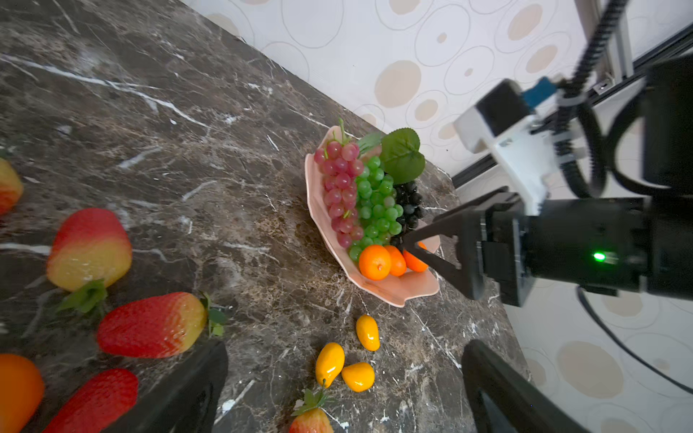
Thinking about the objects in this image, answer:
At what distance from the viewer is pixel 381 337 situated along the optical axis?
0.32 metres

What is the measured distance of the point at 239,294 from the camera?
232 millimetres

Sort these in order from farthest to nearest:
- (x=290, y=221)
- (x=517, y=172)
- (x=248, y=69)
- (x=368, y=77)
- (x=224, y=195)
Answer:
(x=368, y=77), (x=248, y=69), (x=290, y=221), (x=224, y=195), (x=517, y=172)

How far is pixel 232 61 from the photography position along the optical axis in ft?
1.21

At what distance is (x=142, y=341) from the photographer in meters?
0.16

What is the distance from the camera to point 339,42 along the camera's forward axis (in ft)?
1.49

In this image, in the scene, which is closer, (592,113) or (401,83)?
(592,113)

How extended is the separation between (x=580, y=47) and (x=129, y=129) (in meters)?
0.81

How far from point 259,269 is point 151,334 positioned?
10.5 cm

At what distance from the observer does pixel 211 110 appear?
1.002 ft

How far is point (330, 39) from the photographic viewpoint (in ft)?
1.47

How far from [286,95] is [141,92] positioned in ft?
0.70

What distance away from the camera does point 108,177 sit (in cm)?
20.6

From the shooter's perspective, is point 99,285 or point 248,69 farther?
point 248,69

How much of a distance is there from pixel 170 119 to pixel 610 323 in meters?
0.88

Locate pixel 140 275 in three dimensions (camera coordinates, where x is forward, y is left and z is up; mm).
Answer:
(192, 161, -44)

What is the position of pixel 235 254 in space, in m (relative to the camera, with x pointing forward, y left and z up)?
(0.247, 0.110, -0.036)

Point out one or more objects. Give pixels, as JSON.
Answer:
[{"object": "orange fruit", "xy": [14, 390]}]
